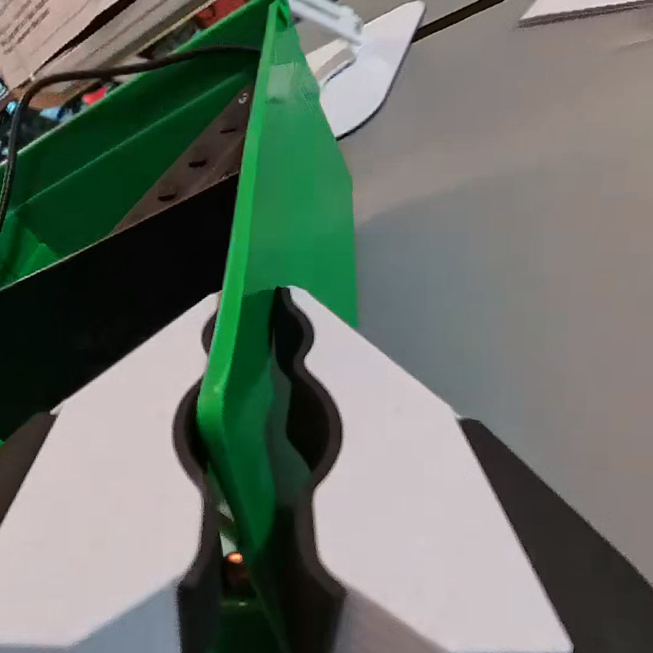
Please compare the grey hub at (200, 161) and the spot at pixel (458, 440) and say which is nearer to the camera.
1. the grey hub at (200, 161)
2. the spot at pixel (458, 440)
2
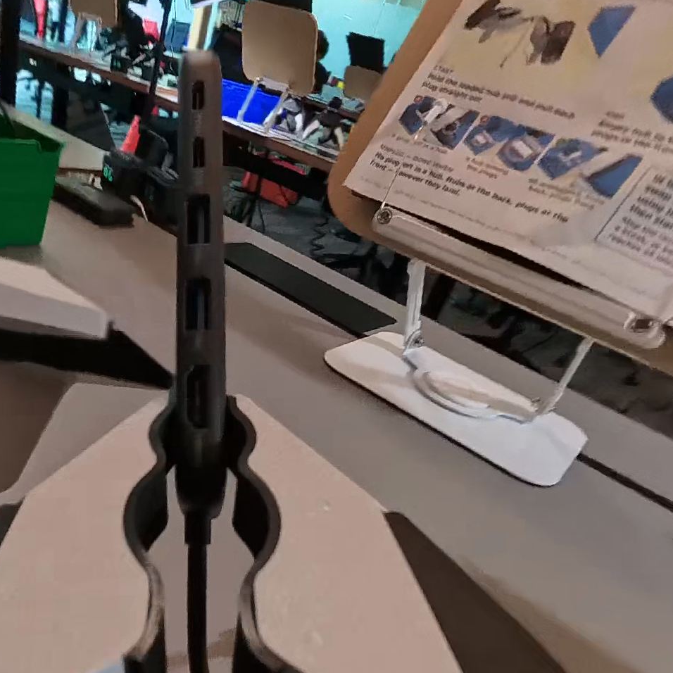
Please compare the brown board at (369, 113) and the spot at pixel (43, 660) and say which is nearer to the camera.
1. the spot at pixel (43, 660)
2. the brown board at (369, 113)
1
